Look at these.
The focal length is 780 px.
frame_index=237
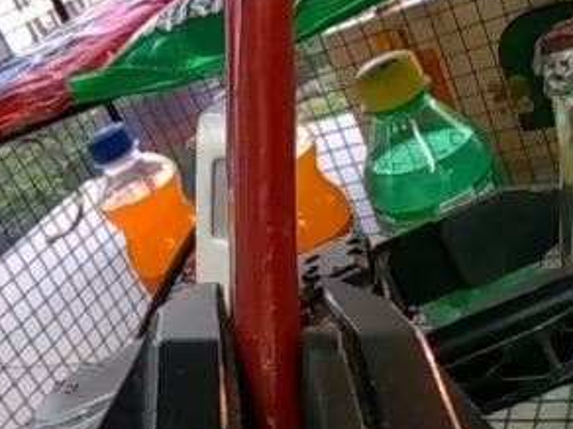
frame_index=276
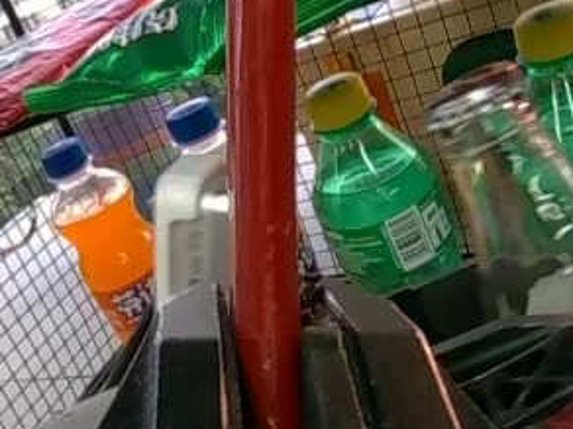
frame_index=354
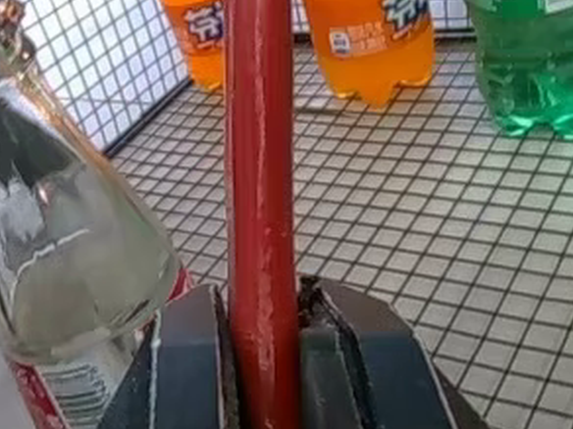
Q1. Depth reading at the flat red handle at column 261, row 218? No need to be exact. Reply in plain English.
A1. Depth: 78 mm.

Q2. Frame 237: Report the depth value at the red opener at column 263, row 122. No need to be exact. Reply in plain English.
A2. Estimated at 78 mm.

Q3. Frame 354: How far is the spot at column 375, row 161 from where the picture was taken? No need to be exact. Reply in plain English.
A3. Estimated at 369 mm.

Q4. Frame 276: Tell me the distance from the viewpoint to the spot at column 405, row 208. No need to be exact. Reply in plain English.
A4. Close to 358 mm.

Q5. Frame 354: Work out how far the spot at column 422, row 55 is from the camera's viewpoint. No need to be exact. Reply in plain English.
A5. That's 397 mm.

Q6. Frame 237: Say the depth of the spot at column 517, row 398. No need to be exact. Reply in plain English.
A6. Its depth is about 203 mm.

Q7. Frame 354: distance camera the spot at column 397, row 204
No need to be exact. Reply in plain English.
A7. 339 mm, roughly.

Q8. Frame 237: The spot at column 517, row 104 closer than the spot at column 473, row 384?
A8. no

